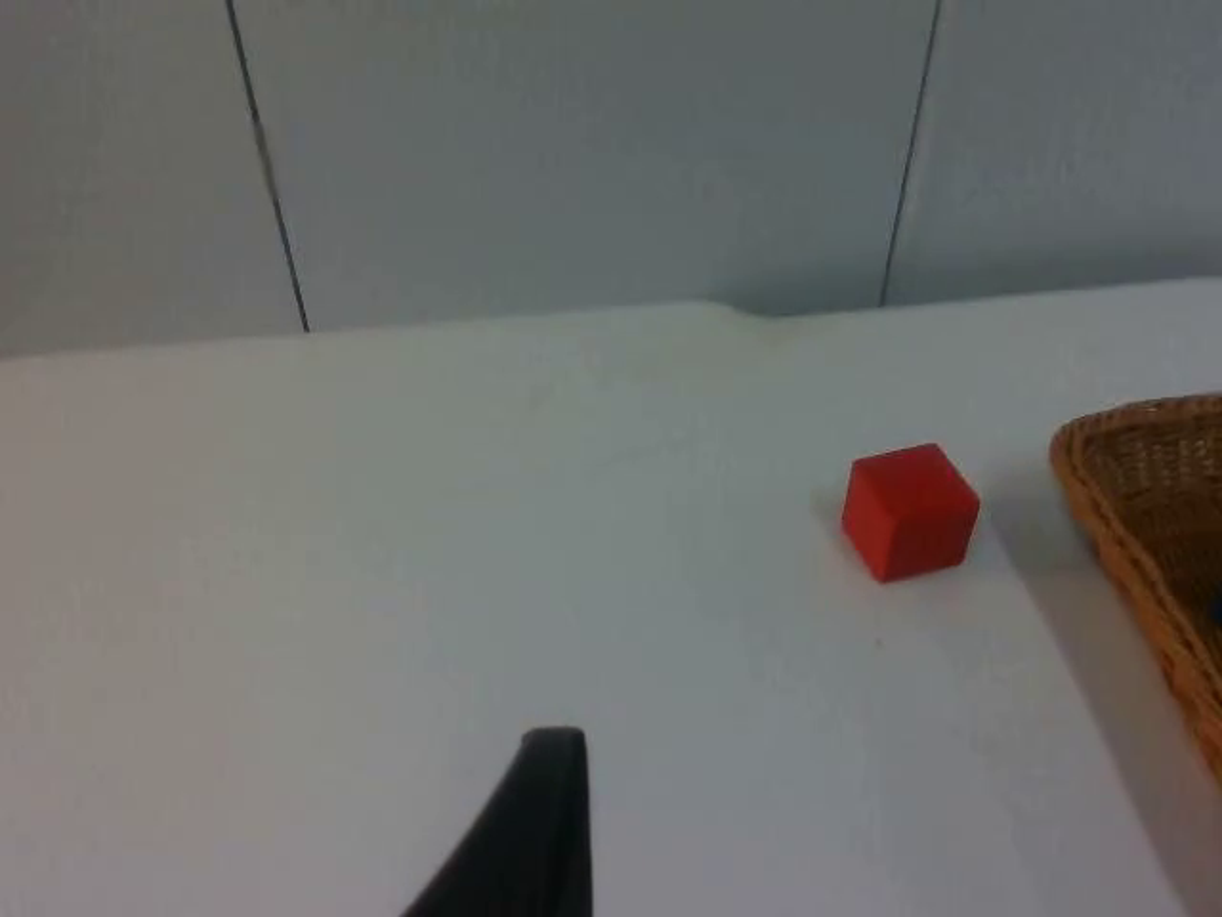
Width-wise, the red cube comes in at 75 mm.
